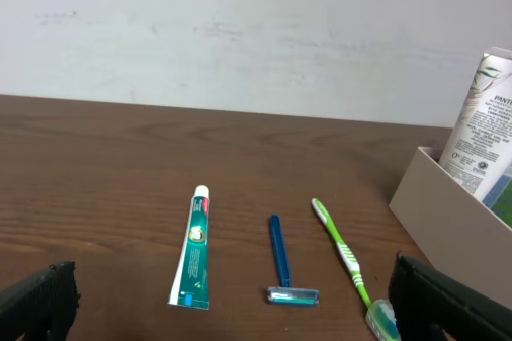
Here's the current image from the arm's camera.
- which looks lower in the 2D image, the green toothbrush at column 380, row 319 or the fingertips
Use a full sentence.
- In the 2D image, the green toothbrush at column 380, row 319 appears lower than the fingertips.
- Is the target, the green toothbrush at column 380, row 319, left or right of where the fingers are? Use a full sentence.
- To bring the tool in line with the green toothbrush at column 380, row 319, nudge it right.
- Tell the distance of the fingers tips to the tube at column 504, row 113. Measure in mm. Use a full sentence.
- The gap between the jaw tips and the tube at column 504, row 113 is about 334 mm.
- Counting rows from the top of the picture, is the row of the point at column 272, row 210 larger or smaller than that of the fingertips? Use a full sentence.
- The row number is smaller for the point at column 272, row 210.
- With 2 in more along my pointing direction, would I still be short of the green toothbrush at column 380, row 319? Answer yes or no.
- Yes
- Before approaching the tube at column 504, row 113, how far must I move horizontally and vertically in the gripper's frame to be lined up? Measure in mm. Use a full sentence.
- The alignment correction needed for the tube at column 504, row 113 in the gripper frame is 254 mm right and 21 mm down.
